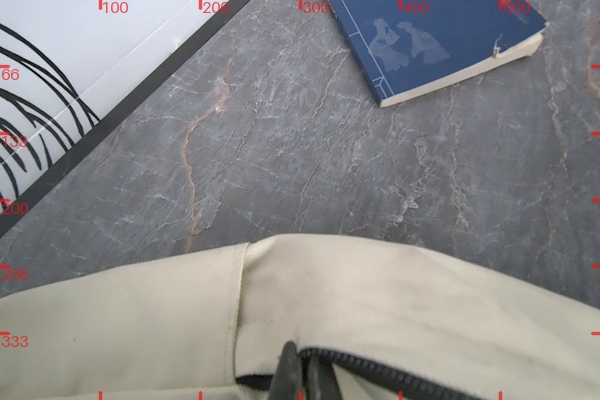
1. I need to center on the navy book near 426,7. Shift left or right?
Going by the photo, right.
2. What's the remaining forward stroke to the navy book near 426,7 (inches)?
The navy book near 426,7: 9.4 inches.
